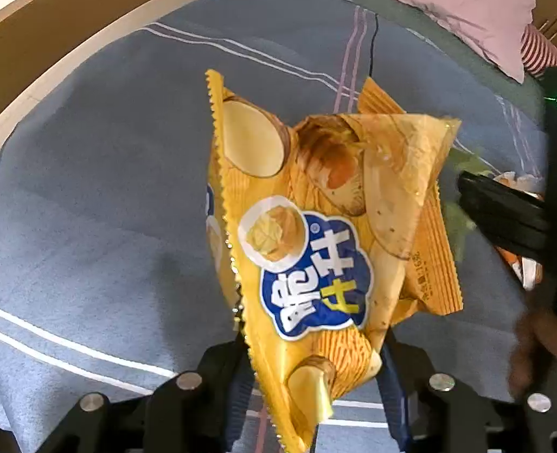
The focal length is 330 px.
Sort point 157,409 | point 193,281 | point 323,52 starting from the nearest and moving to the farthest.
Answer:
point 157,409
point 193,281
point 323,52

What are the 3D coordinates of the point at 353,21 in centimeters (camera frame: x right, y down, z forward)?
(10.7, -31.9, 43.5)

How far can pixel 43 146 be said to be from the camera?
0.20 m

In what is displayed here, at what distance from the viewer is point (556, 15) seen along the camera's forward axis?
2.486 feet

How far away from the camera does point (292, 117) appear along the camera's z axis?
28.8cm

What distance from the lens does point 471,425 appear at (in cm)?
5.3

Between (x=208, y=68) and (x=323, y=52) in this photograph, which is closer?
(x=208, y=68)

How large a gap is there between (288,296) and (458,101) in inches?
18.78

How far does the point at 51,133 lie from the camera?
8.27 inches

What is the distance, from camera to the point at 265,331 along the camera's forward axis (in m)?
0.08

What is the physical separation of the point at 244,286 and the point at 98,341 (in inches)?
5.35

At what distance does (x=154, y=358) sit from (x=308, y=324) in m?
0.13

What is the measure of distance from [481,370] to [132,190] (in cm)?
31.2

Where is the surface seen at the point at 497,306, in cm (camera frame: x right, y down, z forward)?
(21.0, 7.8, 26.5)

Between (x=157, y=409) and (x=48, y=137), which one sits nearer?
(x=157, y=409)

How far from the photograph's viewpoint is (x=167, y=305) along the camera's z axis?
18.6cm

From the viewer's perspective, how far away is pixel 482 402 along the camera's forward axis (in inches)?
2.42

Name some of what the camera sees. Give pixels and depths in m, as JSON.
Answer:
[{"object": "yellow chip bag", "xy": [328, 235], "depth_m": 0.086}]
